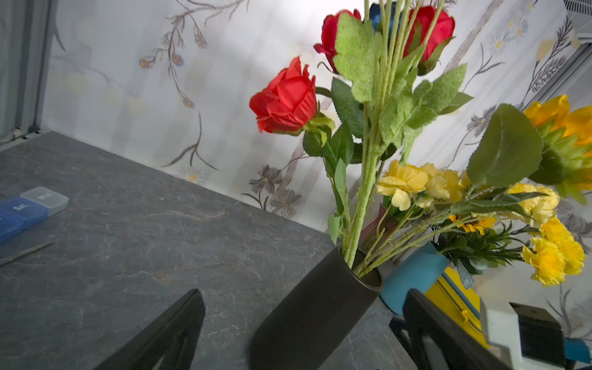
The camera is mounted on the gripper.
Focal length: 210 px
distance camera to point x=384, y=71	191 millimeters
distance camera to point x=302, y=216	714 millimeters
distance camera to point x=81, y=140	458 millimeters
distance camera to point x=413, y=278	566 millimeters
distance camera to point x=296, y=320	251 millimeters
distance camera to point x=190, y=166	543 millimeters
